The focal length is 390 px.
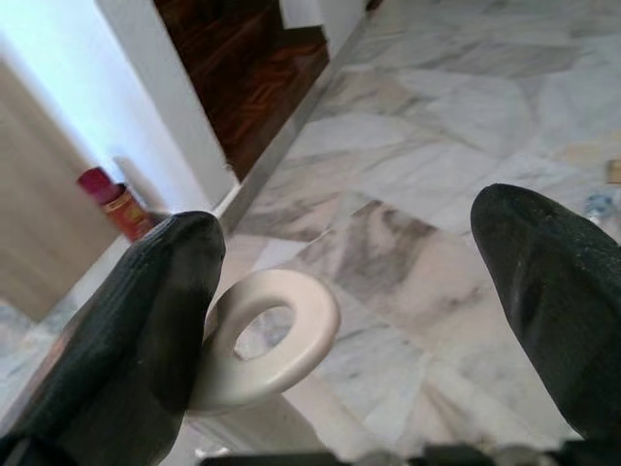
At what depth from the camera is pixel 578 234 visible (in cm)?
6.6

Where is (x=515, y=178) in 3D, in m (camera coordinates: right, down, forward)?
(0.592, -0.147, 1.125)

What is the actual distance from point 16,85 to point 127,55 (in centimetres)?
43.2

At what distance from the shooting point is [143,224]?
1.214 m

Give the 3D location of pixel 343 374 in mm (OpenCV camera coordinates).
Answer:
(73, 317, 856)

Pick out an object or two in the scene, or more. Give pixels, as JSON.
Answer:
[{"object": "dustpan handle", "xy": [267, 340]}]

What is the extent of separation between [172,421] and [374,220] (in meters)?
1.094

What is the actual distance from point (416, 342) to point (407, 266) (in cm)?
20.6

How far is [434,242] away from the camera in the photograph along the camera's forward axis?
1036 millimetres

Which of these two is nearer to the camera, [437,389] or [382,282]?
[437,389]

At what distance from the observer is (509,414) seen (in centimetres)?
74.4

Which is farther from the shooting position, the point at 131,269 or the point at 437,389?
the point at 437,389

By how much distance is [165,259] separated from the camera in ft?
0.226

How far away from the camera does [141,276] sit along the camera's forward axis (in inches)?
2.53

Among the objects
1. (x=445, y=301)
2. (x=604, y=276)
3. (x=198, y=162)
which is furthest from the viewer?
(x=198, y=162)

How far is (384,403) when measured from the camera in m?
0.803

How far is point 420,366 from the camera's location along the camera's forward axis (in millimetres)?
833

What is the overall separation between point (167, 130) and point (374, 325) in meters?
0.708
